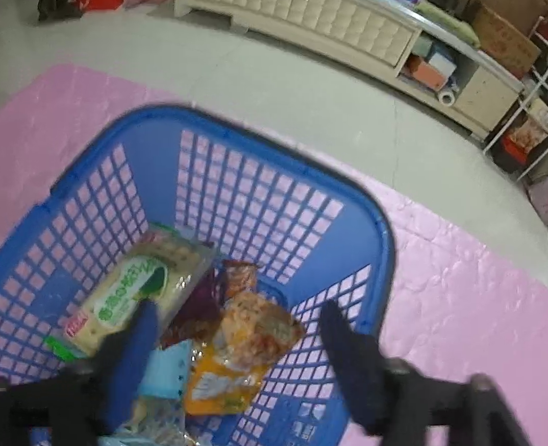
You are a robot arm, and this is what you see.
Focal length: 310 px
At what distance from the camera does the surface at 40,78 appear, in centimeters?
33.8 cm
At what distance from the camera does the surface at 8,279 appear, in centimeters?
11.1 cm
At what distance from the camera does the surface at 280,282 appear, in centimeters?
26.7 cm
